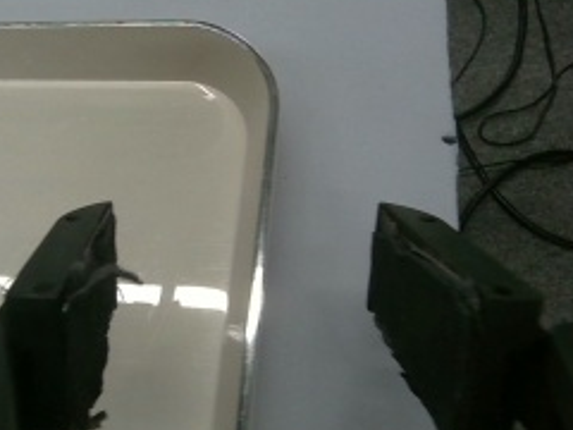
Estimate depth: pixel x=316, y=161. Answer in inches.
~5.9 inches
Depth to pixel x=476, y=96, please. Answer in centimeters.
~101.5 centimeters
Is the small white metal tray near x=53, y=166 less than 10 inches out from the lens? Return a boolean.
True
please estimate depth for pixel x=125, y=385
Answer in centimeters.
~12.1 centimeters
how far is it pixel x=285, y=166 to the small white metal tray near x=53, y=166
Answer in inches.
~2.7 inches
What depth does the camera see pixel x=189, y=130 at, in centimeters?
~15.0 centimeters
